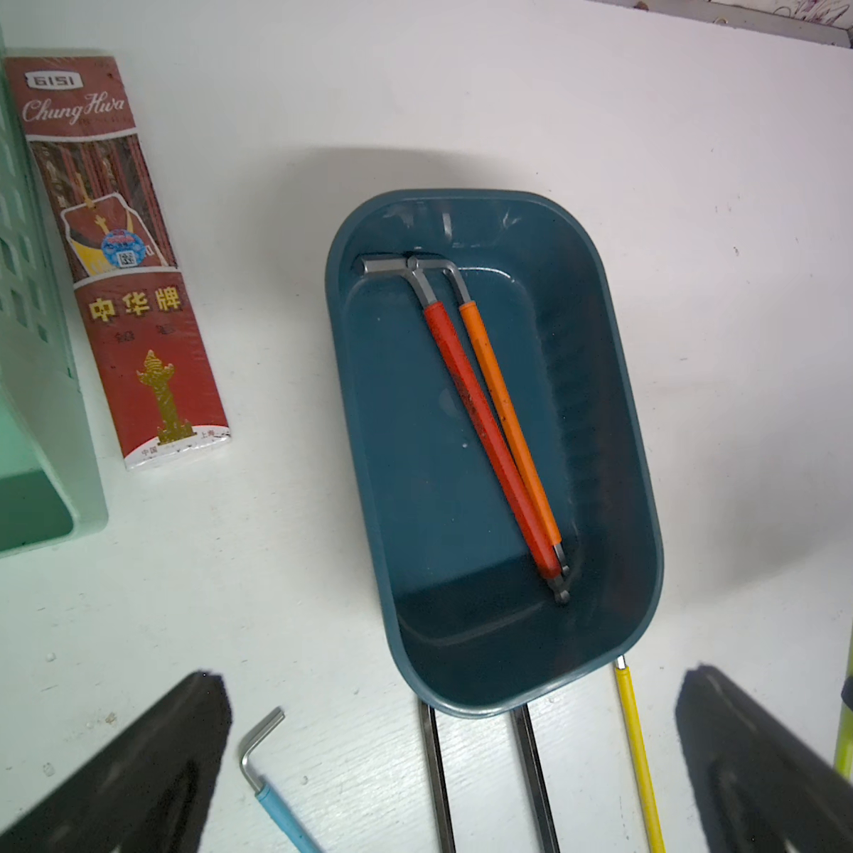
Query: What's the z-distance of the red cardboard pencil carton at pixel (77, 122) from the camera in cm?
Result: 23.7 cm.
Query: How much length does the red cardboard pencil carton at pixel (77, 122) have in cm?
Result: 19.4 cm.
